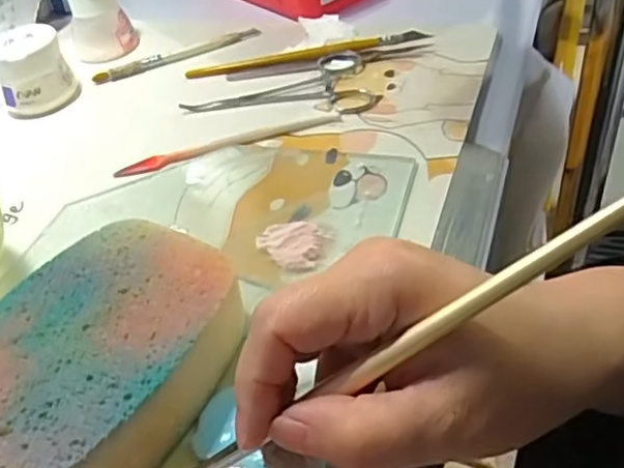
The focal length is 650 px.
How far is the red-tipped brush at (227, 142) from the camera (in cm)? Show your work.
Edge pixels: (114, 175), (339, 112)
Physical span parallel to the image plane ≈ 14.1 cm
Apparent span = √((339 - 114)² + (175 - 112)²) = 234 px
Distance from the camera = focal length × physical span / apparent span = 650 × 14.1 / 234 = 39.2 cm
